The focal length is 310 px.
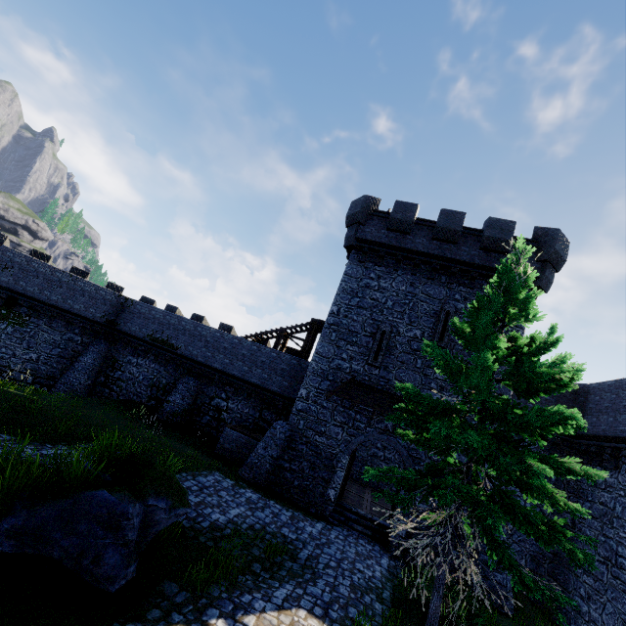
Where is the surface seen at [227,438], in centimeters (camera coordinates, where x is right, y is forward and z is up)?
(-490, 1792, -720)

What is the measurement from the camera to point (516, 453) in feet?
20.8

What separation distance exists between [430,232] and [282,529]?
1602 centimetres

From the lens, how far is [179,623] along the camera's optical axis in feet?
19.0

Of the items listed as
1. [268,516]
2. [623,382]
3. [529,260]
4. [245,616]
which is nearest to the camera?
[245,616]

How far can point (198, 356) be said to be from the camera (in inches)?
867

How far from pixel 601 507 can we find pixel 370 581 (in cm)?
1097

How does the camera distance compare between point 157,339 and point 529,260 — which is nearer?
point 529,260

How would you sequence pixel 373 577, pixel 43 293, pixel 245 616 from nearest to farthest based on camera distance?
pixel 245 616 → pixel 373 577 → pixel 43 293

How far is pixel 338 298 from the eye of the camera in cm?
1806

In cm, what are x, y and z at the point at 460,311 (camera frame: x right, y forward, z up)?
(777, 1652, 8)

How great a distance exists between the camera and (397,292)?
17.5 m

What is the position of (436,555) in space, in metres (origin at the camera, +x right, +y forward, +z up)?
(5.24, 13.26, -10.25)

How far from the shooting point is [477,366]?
22.5 feet

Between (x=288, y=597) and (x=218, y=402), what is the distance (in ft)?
48.1

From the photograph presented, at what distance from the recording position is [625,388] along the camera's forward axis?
1325cm

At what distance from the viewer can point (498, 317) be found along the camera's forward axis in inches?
338

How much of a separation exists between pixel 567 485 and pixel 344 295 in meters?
14.6

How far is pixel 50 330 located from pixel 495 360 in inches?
1104

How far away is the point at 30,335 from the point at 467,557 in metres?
28.3

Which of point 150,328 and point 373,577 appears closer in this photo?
point 373,577

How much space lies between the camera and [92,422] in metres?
14.4

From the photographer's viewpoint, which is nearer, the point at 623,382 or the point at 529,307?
the point at 529,307
